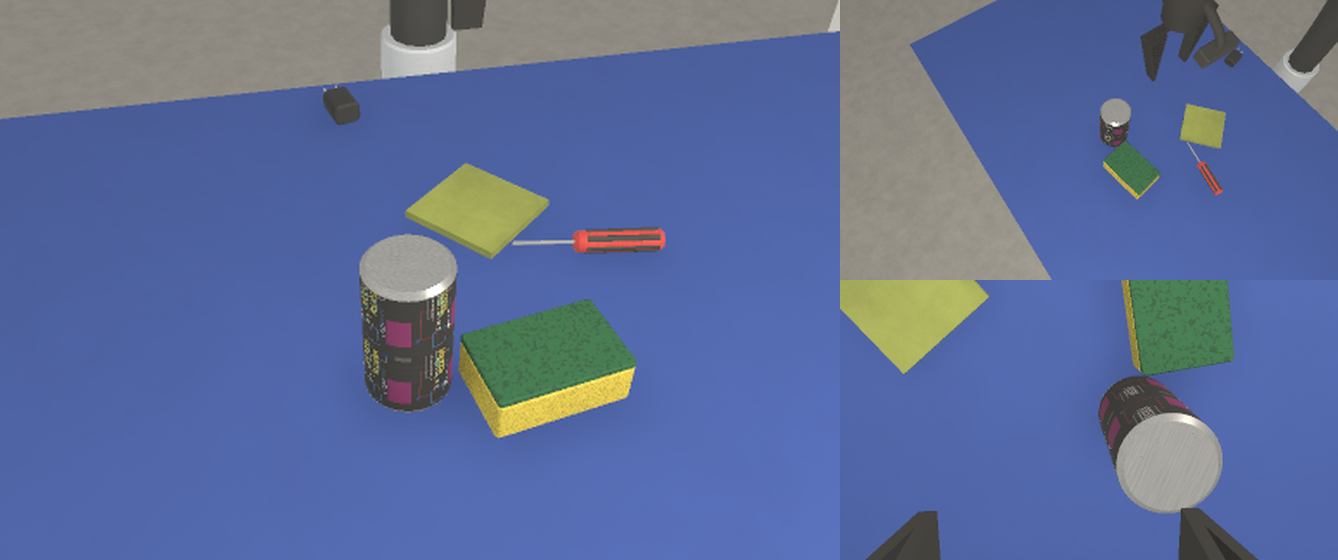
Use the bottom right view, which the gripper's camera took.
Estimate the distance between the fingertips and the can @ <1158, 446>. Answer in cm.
16.3
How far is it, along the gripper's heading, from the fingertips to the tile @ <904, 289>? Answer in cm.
26.2
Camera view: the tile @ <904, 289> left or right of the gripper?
left
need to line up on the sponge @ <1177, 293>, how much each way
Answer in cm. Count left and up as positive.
(-8.8, 5.7)
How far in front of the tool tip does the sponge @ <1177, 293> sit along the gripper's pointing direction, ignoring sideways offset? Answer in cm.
23.1
